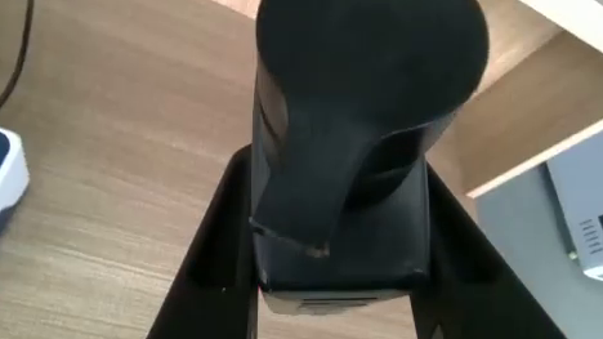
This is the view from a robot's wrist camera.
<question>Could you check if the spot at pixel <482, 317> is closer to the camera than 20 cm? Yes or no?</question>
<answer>Yes.</answer>
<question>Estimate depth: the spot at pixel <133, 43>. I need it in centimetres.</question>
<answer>Somewhere near 44.8 cm.</answer>
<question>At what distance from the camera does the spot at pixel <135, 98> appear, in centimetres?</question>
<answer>The camera is 41.9 cm from the spot at pixel <135, 98>.</answer>
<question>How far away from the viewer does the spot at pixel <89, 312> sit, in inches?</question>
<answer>Roughly 12.3 in from the viewpoint.</answer>
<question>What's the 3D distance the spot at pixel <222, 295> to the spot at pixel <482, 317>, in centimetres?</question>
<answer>roughly 4.8 cm</answer>
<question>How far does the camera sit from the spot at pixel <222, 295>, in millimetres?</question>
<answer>Around 80 mm.</answer>
